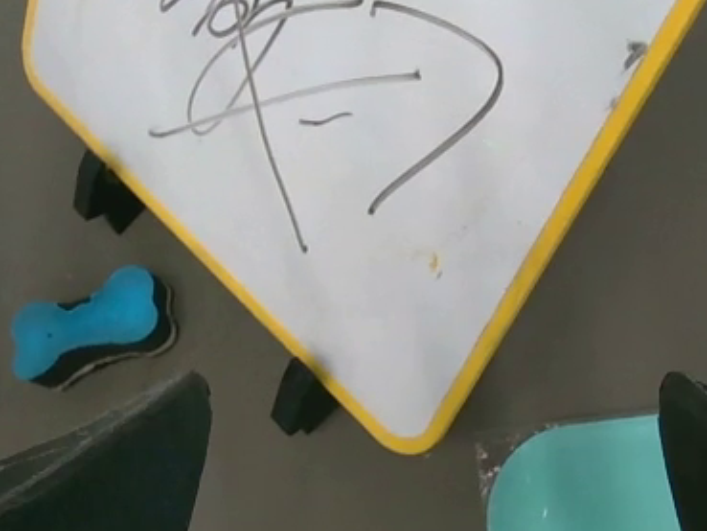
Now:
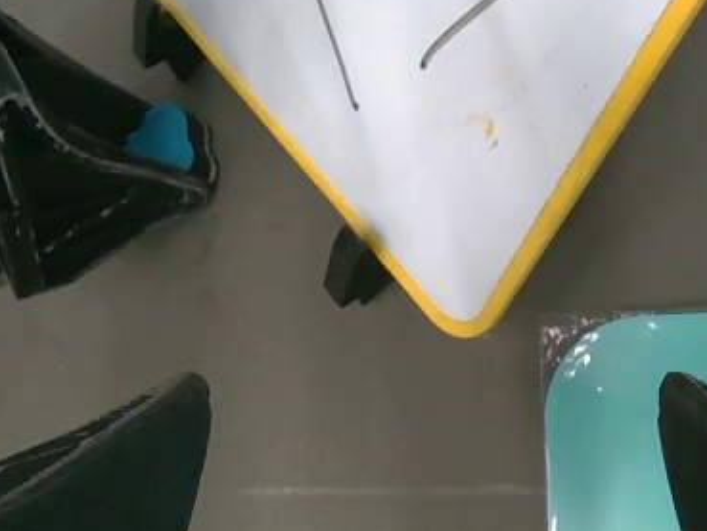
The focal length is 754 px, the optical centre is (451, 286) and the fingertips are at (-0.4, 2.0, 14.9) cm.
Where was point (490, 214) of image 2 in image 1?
[436, 337]
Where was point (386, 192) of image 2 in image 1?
[332, 324]
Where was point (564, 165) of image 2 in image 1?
[502, 290]
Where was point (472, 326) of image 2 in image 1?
[418, 442]
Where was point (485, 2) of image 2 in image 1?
[428, 159]
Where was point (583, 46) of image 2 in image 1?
[515, 192]
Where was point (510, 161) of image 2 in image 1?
[453, 290]
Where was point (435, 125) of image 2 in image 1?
[382, 262]
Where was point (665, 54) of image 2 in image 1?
[584, 195]
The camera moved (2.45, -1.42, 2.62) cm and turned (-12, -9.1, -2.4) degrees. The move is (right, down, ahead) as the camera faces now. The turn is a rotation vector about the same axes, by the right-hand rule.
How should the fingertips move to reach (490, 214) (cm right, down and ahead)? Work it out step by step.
In image 1: (436, 337)
Lens distortion: small
Corrected for the turn = (436, 337) rotated by (12, 9.1, 2.4) degrees = (558, 180)
Shift in x = 558 - 490 = 68 px
Pixels from centre = 558 - 451 = 107 px
Depth = (focal length × move right - pixels from centre × move ahead) / shift = (754 × 2.45 - 107 × 2.62) / 68 = (1847.3 - 280.34) / 68 = 1566.96 / 68 = 23.0 cm
Right of the camera = (x - centre x) × depth / focal length = (490 - 451) × 23.0 / 754 = 1.2 cm
Down from the camera = (y - centre y) × depth / focal length = (214 - 286) × 23.0 / 754 = -2.2 cm
Offset = (right, down, depth) - fingertips = (1.2, -2.2, 23.0) - (-0.4, 2.0, 14.9) = (1.6, -4.2, 8.1) cm
Between the fingers? no
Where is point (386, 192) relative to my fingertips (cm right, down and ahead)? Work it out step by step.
In image 1: (332, 324)
Lens distortion: small
Corrected for the turn = (332, 324) rotated by (12, 9.1, 2.4) degrees = (454, 163)
Shift in x = 454 - 386 = 68 px
Pixels from centre = 454 - 451 = 3 px
Depth = (focal length × move right - pixels from centre × move ahead) / shift = (754 × 2.45 - 3 × 2.62) / 68 = (1847.3 - 7.86) / 68 = 1839.44 / 68 = 27.1 cm
Right of the camera = (x - centre x) × depth / focal length = (386 - 451) × 27.1 / 754 = -2.3 cm
Down from the camera = (y - centre y) × depth / focal length = (192 - 286) × 27.1 / 754 = -3.4 cm
Offset = (right, down, depth) - fingertips = (-2.3, -3.4, 27.1) - (-0.4, 2.0, 14.9) = (-1.9, -5.4, 12.2) cm
Between the fingers? no
